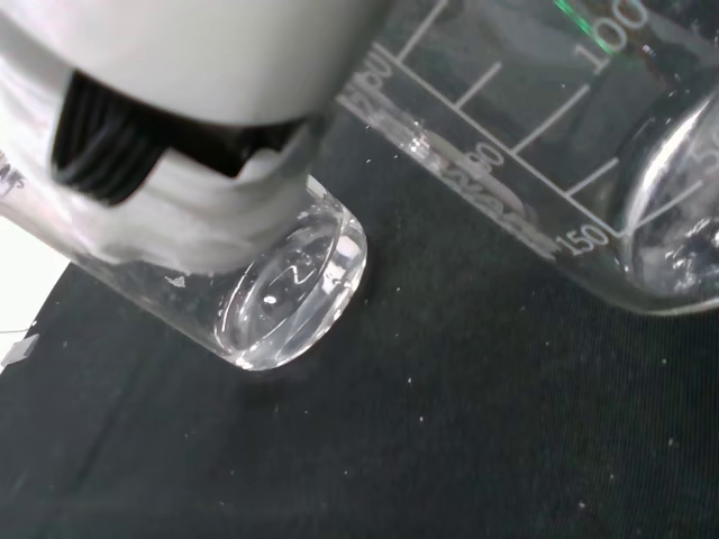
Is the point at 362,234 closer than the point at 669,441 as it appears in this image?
No

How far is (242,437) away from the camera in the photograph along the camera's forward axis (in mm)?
204

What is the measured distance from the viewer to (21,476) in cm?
30.9

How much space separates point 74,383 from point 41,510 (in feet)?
0.258

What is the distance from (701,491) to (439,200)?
12.1cm

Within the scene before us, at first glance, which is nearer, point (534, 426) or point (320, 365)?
point (534, 426)

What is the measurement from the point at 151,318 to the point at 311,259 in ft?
0.483

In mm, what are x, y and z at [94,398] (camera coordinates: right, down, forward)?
(-119, 57, 307)

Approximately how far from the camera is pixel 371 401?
0.173 meters

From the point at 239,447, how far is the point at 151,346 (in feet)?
0.373

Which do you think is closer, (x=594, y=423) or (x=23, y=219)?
(x=594, y=423)

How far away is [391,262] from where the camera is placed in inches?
8.17

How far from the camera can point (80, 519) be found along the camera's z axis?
9.57 inches

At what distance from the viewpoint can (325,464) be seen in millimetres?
171

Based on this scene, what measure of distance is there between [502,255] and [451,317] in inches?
0.80

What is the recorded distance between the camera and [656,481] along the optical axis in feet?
0.367

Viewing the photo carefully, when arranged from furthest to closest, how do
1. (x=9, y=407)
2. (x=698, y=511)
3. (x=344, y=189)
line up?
(x=9, y=407)
(x=344, y=189)
(x=698, y=511)

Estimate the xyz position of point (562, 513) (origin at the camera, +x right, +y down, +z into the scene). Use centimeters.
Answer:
(3.4, 4.2, 12.0)

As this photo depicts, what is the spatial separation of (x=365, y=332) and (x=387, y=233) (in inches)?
1.59

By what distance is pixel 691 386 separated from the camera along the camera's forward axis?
0.386ft

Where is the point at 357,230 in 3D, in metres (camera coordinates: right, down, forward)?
(-0.002, -0.013, 0.222)

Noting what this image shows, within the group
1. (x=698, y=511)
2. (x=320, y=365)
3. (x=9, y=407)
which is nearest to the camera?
(x=698, y=511)

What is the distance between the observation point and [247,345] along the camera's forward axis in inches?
8.13
